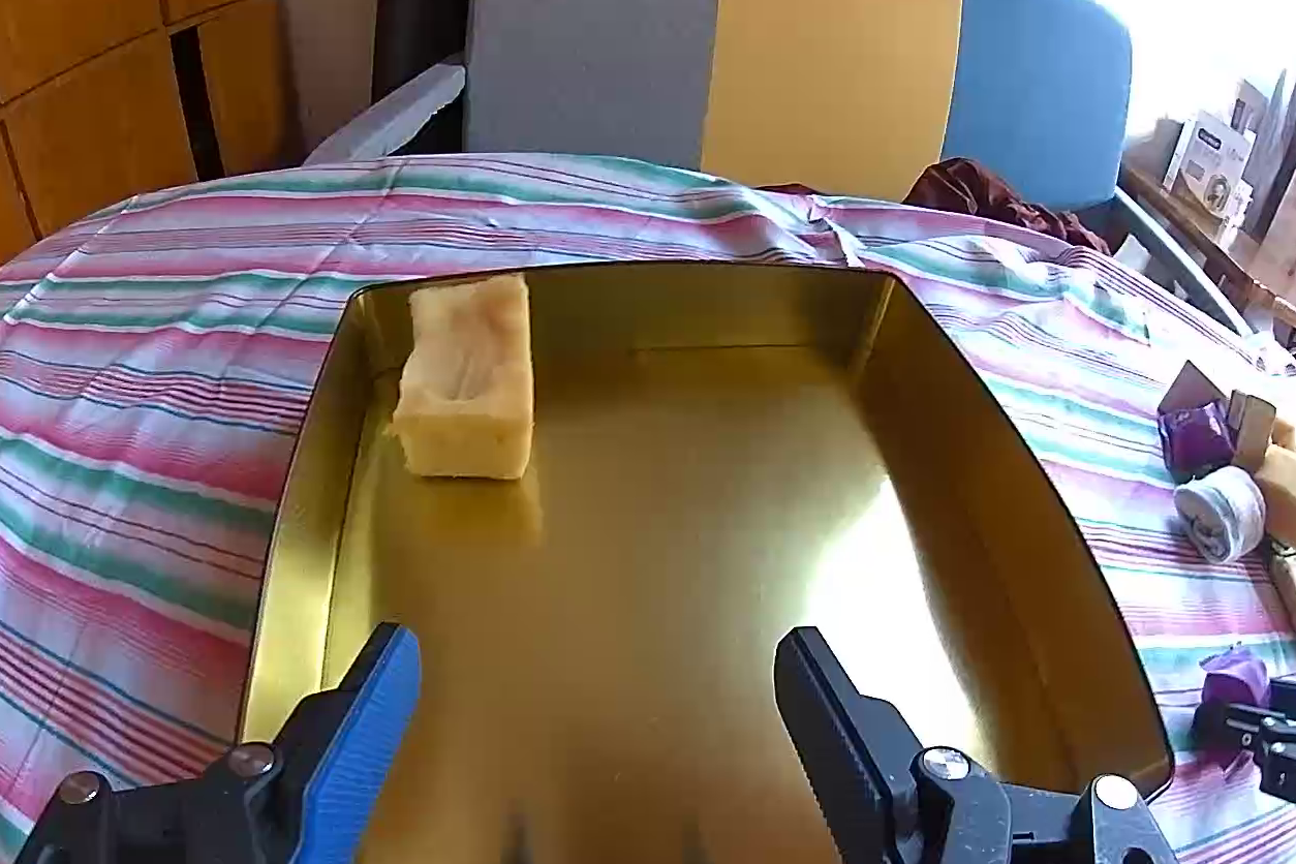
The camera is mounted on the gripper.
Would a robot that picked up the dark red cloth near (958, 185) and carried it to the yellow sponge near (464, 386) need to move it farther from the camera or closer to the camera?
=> Closer
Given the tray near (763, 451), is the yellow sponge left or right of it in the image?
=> Left
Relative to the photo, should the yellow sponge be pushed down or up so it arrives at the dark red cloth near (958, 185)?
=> Up
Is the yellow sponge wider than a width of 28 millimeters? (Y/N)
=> Y
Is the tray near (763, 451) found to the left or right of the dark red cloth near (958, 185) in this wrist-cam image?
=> Left
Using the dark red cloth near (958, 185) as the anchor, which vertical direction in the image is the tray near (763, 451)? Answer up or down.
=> Down
